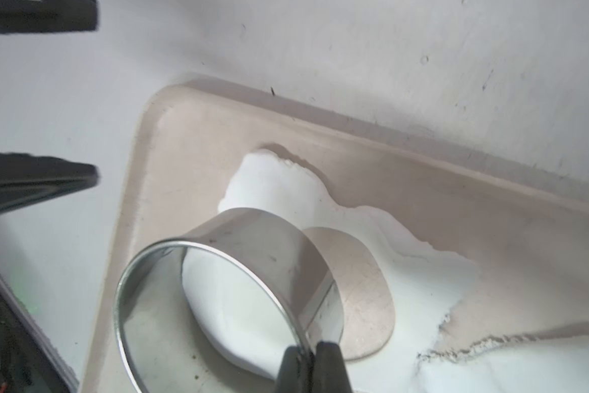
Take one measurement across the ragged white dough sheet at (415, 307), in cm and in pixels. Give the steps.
Real span ≈ 7.4 cm
Endpoints: (365, 391), (450, 251)
Apparent span = √((450 - 365)² + (391 - 251)²) = 164 px
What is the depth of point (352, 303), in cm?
16.8
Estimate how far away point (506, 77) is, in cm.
14.5
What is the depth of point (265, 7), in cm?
19.5
